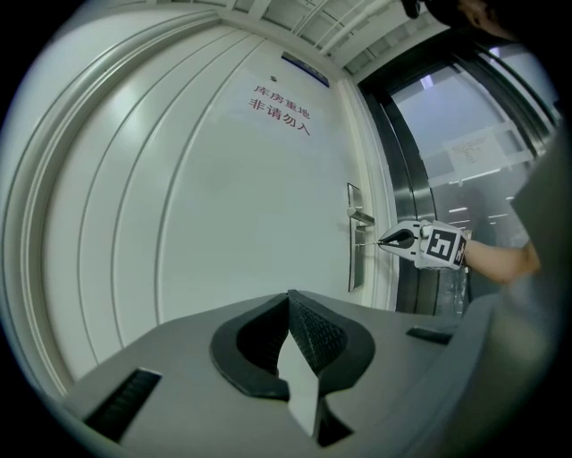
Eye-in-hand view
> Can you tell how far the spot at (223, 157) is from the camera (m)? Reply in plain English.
Looking through the camera, the spot at (223, 157) is about 0.216 m away.
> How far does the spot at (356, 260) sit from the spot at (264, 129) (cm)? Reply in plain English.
The straight-line distance between the spot at (264, 129) and the spot at (356, 260) is 42.8 cm.
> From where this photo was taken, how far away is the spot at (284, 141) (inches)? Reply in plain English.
Seen from the camera, the spot at (284, 141) lies at a depth of 11.6 in.
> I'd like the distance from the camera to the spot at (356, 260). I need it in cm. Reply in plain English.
The spot at (356, 260) is at a depth of 37.1 cm.
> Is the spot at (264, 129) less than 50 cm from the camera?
Yes.
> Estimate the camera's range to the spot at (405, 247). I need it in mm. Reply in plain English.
The depth of the spot at (405, 247) is 265 mm.
